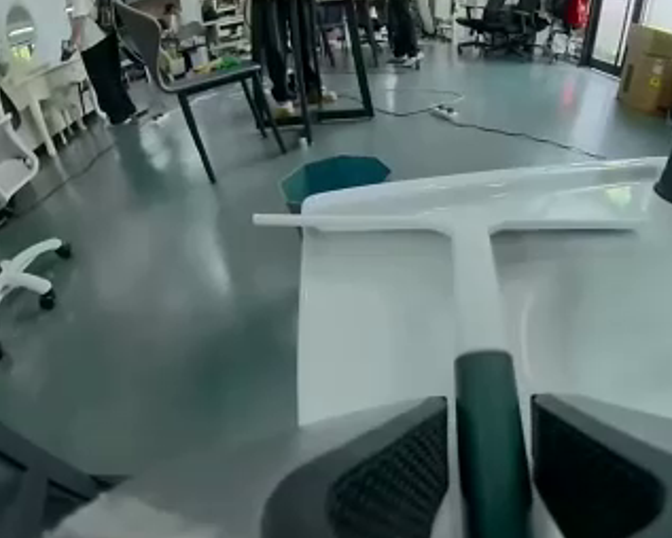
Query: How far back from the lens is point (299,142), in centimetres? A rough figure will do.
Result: 157
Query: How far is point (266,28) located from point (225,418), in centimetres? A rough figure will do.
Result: 196
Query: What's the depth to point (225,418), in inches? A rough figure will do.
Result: 26
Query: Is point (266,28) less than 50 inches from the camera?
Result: No
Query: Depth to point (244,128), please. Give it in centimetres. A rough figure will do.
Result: 190
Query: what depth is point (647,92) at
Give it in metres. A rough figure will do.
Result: 1.35
